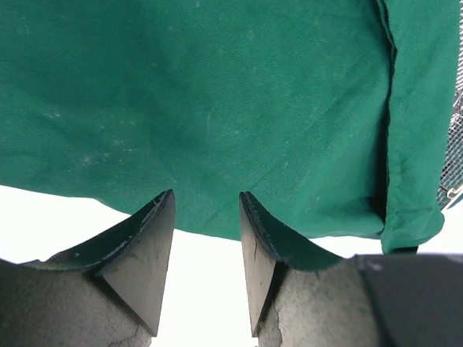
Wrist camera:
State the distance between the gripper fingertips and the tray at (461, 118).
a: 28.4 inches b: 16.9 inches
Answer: b
